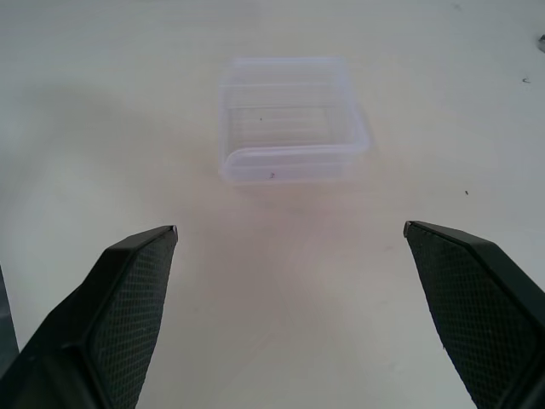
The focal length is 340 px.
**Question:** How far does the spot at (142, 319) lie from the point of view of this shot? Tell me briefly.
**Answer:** Somewhere near 2.9 inches.

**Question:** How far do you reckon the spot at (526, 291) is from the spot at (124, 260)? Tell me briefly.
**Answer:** roughly 3.1 inches

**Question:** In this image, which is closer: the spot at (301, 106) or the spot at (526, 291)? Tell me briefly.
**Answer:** The spot at (526, 291), by the look of it.

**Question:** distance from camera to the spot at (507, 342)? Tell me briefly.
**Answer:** About 2.4 inches from the camera.

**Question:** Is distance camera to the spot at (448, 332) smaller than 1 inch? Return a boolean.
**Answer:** false

